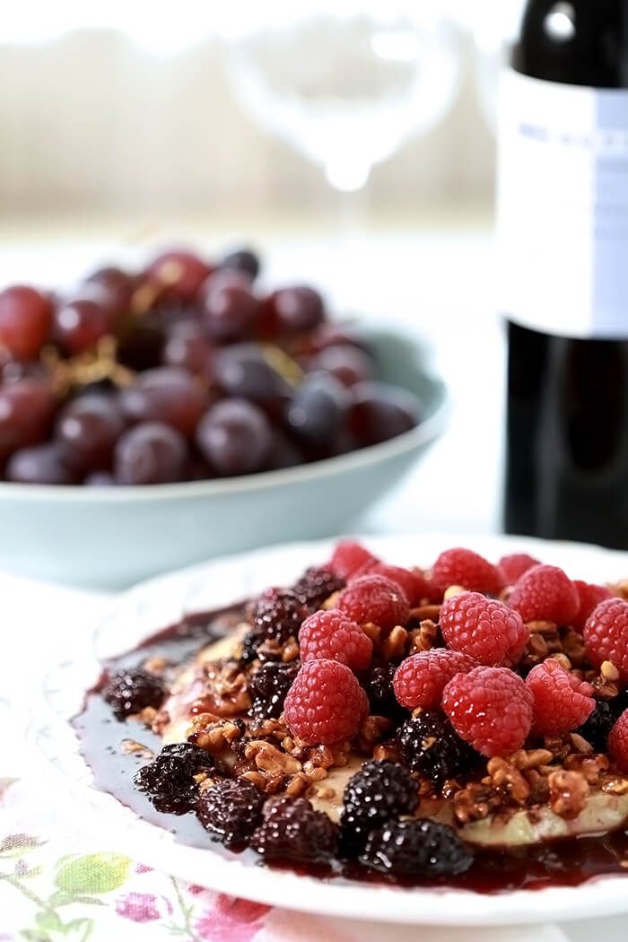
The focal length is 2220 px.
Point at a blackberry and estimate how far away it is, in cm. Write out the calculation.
Location: (416, 850)
Edge pixels: (364, 848), (471, 852)
Span in the image = √((471 − 364)² + (852 − 848)²) = 107 px
True span ≈ 2.5 cm
Distance from the camera = focal length × true span ÷ span in the image = 2220 × 2.5 ÷ 107 = 51.9 cm
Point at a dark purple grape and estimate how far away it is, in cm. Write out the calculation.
Location: (165, 399)
Edge pixels: (119, 394), (206, 404)
Span in the image = √((206 − 119)² + (404 − 394)²) = 88 px
True span ≈ 2.8 cm
Distance from the camera = focal length × true span ÷ span in the image = 2220 × 2.8 ÷ 88 = 70.6 cm
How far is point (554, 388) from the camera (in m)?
0.69
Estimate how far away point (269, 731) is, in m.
0.56
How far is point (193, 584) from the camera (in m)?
0.66
